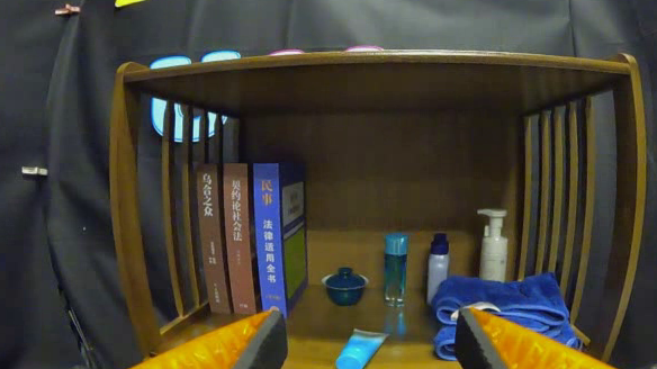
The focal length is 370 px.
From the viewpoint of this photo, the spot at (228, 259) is 534 millimeters away.
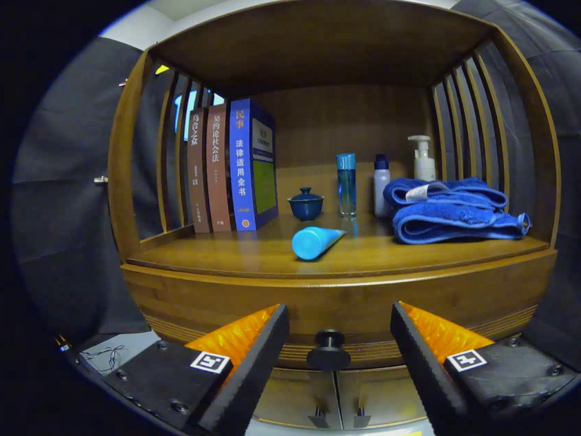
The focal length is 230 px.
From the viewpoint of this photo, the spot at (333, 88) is 467 millimeters away.
